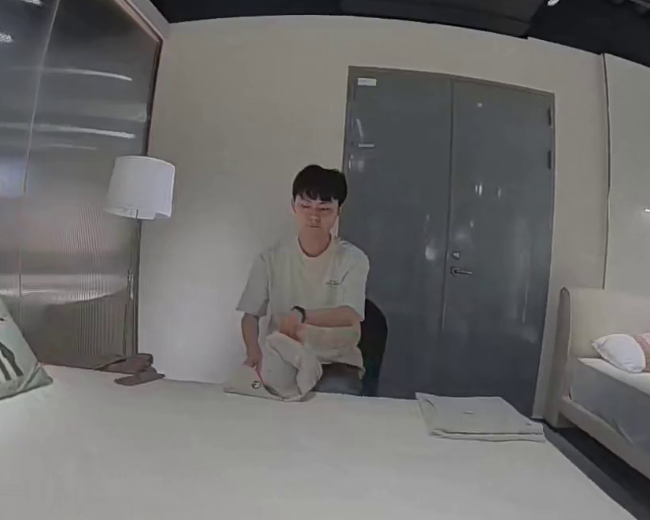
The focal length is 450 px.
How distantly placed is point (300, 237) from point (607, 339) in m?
2.04

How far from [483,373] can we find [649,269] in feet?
4.86

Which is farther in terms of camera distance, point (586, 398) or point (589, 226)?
point (589, 226)

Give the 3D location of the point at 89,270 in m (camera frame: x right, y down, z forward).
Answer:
(-1.342, 0.009, 2.349)

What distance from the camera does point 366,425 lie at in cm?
101.9

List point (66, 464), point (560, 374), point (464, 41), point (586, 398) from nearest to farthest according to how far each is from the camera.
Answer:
point (66, 464) → point (586, 398) → point (560, 374) → point (464, 41)

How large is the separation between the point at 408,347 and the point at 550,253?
1166mm

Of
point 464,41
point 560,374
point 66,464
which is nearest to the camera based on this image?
point 66,464

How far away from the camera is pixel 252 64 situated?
2.98 meters

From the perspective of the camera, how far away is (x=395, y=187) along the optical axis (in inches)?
113.18

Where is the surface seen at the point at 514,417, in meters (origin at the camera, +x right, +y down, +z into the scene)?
(0.503, 0.397, 1.056)

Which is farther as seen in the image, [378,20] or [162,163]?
[378,20]

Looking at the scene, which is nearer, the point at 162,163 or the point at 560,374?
the point at 162,163

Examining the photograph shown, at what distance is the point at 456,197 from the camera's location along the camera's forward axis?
9.355 ft

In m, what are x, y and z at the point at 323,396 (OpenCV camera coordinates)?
(-0.006, 0.393, 1.248)

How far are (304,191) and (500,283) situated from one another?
177.8 centimetres

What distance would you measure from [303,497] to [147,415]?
52.0 cm

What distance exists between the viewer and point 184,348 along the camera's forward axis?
284.8 cm

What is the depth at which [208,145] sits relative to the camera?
116.27 inches

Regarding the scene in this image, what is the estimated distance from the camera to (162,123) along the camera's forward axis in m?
2.99

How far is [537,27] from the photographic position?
2.88m

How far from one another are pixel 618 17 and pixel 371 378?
3494mm

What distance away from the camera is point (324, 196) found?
156.4 centimetres
